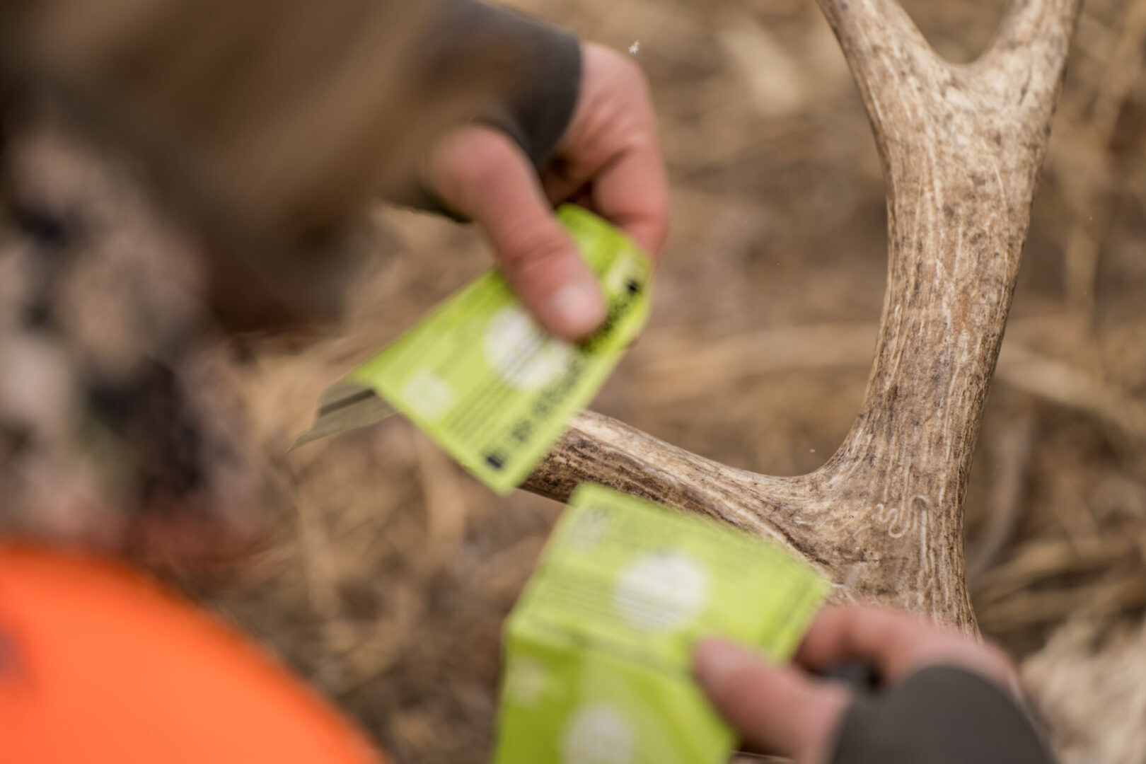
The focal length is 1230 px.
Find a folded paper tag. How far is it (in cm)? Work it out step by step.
Location: (499, 366)
Opposite edges: (296, 446), (646, 284)
Apparent size = √((646 − 296)² + (446 − 284)²) = 386 px
True size ≈ 11.5 cm
Distance from the camera = focal length × true size ÷ apparent size = 1230 × 11.5 ÷ 386 = 36.6 cm
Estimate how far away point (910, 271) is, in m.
0.45
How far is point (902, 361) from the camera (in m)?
0.44
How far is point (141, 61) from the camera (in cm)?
23.8
